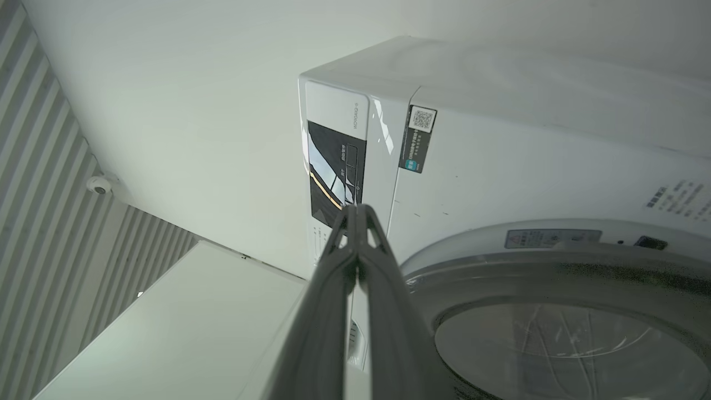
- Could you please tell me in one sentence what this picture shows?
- The picture shows a tilted view of a white front-loading appliance that looks like a washing machine, with a gripper's dark fingers in the foreground.
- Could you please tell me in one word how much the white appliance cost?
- Unknown
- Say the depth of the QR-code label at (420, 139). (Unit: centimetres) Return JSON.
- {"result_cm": 28.0}
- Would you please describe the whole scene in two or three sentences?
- A white appliance with a round, see-through door, a glossy black panel and several stickers stands against a pale wall, and the view is strongly tilted. The blurry dark fingers of a gripper reach up from the bottom of the image. On the left there are a plain white surface and a grey ribbed surface.
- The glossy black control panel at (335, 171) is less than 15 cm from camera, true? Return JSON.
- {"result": false}
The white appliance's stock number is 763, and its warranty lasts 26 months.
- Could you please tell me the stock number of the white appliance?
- It is 763.
